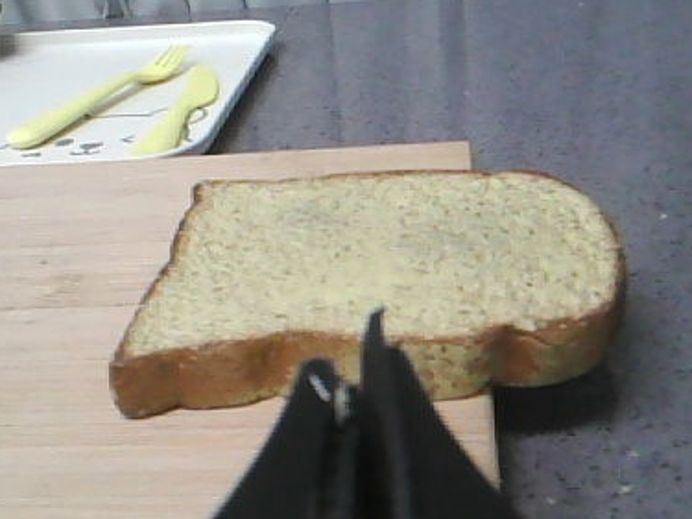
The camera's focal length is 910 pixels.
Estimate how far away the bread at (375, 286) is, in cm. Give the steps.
Physical size ≈ 13.8 cm
Edge pixels: (143, 301), (622, 272)
Apparent size = √((622 − 143)² + (301 − 272)²) = 480 px
Depth = focal length × physical size ÷ apparent size = 910 × 13.8 ÷ 480 = 26.2 cm
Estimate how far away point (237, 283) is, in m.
0.271
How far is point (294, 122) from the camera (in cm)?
50.1
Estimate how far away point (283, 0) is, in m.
0.770
